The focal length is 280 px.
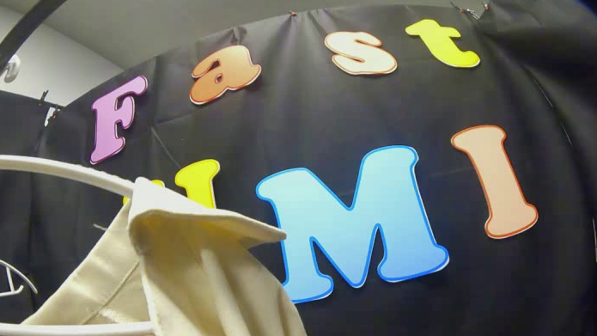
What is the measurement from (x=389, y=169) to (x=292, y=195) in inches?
8.40

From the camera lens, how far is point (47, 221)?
62.5cm

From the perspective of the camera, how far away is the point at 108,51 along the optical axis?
1854 mm

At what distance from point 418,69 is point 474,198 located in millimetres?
423

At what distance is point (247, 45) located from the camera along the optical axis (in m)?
0.773

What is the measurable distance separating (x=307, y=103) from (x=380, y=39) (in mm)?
379

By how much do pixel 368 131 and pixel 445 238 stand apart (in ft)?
1.018

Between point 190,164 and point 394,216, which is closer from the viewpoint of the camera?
point 394,216

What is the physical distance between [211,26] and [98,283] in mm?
2316

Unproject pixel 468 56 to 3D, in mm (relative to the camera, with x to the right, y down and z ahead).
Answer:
(535, -445, 682)

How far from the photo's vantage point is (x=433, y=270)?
18.42 inches

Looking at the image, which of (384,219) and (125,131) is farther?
(125,131)

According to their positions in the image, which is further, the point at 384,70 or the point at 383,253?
the point at 384,70

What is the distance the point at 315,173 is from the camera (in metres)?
0.576

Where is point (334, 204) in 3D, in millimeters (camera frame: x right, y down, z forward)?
(73, 82, 539)

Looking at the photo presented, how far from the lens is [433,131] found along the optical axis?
0.588 metres

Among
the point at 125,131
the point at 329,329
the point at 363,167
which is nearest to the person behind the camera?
the point at 329,329

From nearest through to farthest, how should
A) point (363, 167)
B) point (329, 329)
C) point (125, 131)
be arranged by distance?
point (329, 329)
point (363, 167)
point (125, 131)

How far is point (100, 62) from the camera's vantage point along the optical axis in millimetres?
1931

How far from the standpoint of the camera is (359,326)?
0.444 metres

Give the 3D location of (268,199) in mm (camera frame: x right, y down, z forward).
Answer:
(-63, 75, 565)

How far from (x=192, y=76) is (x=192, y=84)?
0.040 m

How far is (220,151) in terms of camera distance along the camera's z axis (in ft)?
2.111
